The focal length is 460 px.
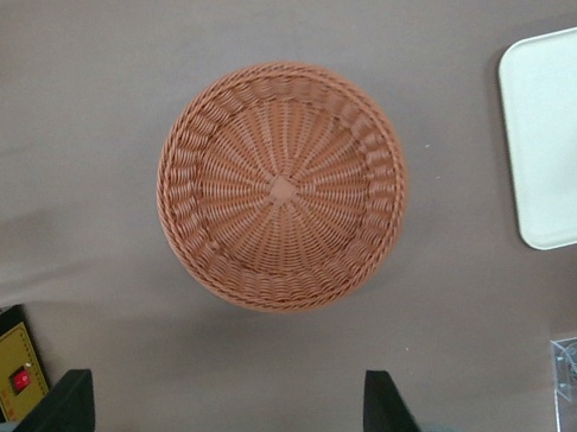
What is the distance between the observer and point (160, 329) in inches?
24.39

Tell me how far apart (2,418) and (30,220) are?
0.244 metres

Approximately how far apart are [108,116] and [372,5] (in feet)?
1.156

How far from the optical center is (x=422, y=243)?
0.614 meters

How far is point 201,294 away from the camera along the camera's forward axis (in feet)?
2.013

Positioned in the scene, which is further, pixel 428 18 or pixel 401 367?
pixel 401 367

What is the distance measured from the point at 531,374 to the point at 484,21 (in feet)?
1.552

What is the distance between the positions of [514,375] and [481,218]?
23.1 cm

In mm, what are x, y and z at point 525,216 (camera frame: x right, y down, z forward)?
(307, 1, 611)

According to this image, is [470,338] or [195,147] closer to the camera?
[195,147]

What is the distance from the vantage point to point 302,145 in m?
0.575

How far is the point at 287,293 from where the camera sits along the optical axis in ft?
1.880

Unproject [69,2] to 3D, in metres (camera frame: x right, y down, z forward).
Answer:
(-0.267, -0.259, 0.553)

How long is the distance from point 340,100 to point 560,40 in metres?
0.282

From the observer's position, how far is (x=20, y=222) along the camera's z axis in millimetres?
590

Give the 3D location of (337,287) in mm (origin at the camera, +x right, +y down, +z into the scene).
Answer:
(60, 88, 565)

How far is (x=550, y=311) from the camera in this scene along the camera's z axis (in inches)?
25.01

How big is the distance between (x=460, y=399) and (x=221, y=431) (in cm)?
34.2

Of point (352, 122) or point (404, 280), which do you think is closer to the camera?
point (352, 122)

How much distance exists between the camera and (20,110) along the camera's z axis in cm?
56.9

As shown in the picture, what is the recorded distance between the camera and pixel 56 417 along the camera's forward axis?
0.117m
